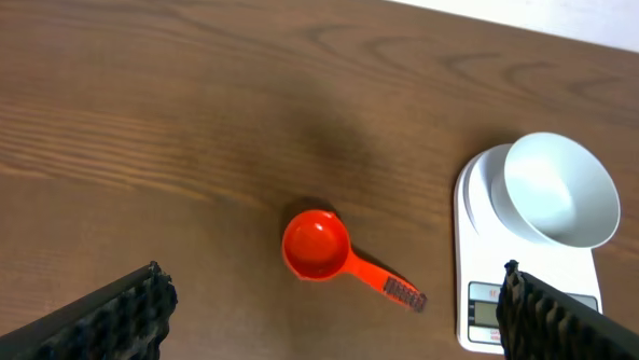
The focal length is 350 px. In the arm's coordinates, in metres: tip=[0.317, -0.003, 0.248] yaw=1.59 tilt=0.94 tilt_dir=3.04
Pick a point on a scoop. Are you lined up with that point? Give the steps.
Scoop: pixel (320, 257)
Spot straight below the gripper: (291, 327)
Gap right in the picture ≈ 0.023 m
Gap up in the picture ≈ 0.064 m
Picture right, in the arm's axes = (cos(yaw), sin(yaw)) = (cos(1.59), sin(1.59)) = (-0.019, 1.000)
Picture up, in the arm's axes = (-sin(yaw), cos(yaw)) = (-1.000, -0.019)
Move = gap right · picture right + gap up · picture up = 0.023 · (-0.019, 1.000) + 0.064 · (-1.000, -0.019) = (-0.064, 0.022) m
New position = tip + move = (0.317, -0.003) + (-0.064, 0.022) = (0.253, 0.019) m
Length of the move = √((-0.064)² + 0.022²) = 0.068 m
Lined up (within 0.02 m)? 0.068 ≥ 0.02, so no
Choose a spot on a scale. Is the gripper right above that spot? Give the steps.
Scale: pixel (488, 245)
Spot straight below the gripper: (291, 327)
Gap right in the picture ≈ 0.195 m
Gap up in the picture ≈ 0.078 m
Picture right, in the arm's axes = (cos(yaw), sin(yaw)) = (cos(1.59), sin(1.59)) = (-0.019, 1.000)
Picture up, in the arm's axes = (-sin(yaw), cos(yaw)) = (-1.000, -0.019)
Move = gap right · picture right + gap up · picture up = 0.195 · (-0.019, 1.000) + 0.078 · (-1.000, -0.019) = (-0.082, 0.194) m
New position = tip + move = (0.317, -0.003) + (-0.082, 0.194) = (0.235, 0.191) m
Length of the move = √((-0.082)² + 0.194²) = 0.211 m
Lined up (within 0.02 m)? 0.211 ≥ 0.02, so no
